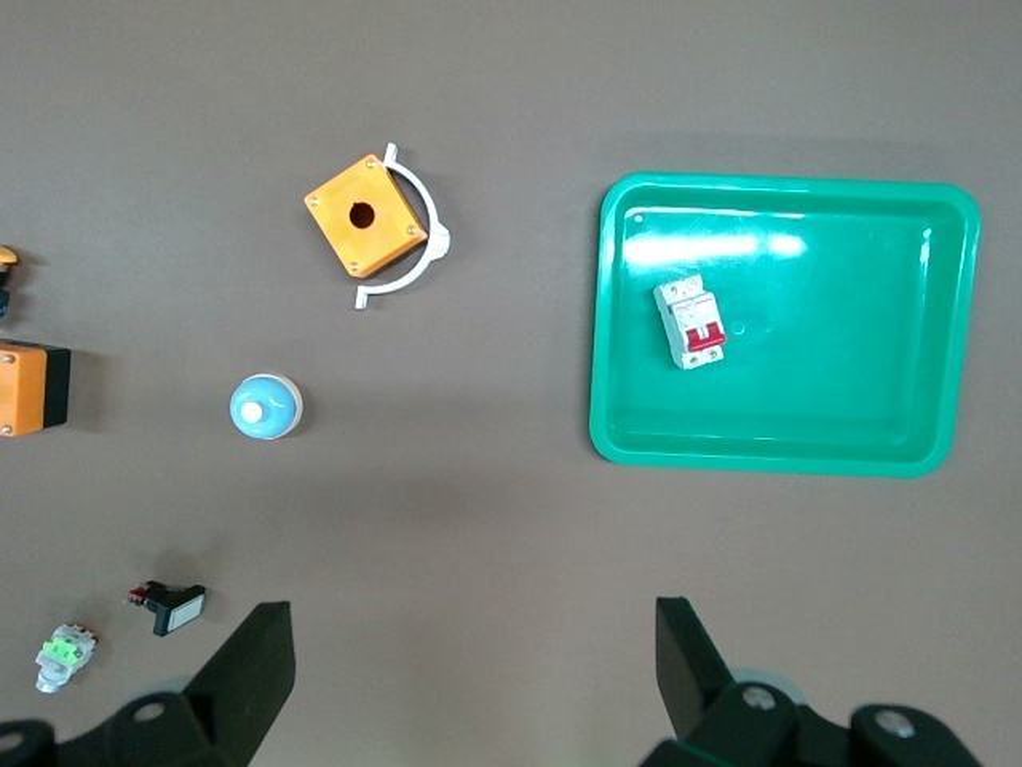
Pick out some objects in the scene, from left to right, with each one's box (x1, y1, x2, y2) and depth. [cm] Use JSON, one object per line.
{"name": "orange and black box", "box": [0, 339, 72, 436], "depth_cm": 56.3}
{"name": "orange block", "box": [0, 344, 48, 436], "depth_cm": 54.9}
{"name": "white and green connector", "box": [35, 625, 97, 693], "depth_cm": 62.2}
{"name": "black electrical connector", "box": [128, 580, 206, 636], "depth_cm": 59.2}
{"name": "blue round button", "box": [230, 374, 303, 439], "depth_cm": 56.9}
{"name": "orange block", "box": [305, 155, 428, 278], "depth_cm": 52.5}
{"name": "white curved plastic part", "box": [355, 142, 450, 310], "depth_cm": 56.5}
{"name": "green plastic tray", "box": [589, 173, 980, 478], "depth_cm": 57.3}
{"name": "white circuit breaker", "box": [655, 275, 727, 369], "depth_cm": 51.5}

